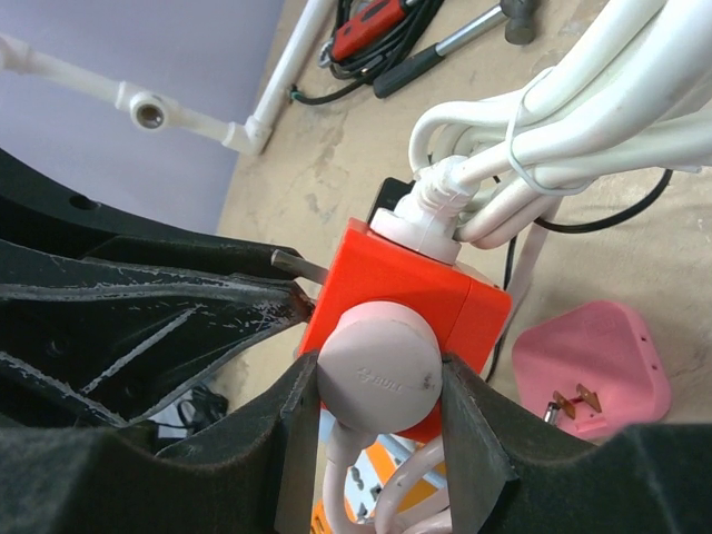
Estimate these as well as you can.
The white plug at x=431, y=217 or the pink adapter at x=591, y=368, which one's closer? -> white plug
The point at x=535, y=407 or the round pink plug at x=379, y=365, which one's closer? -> round pink plug at x=379, y=365
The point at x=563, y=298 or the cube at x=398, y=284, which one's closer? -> cube at x=398, y=284
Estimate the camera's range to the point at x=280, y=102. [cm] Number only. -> 61.5
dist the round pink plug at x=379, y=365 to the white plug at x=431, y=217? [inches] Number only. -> 2.1
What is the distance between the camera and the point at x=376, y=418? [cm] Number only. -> 13.5
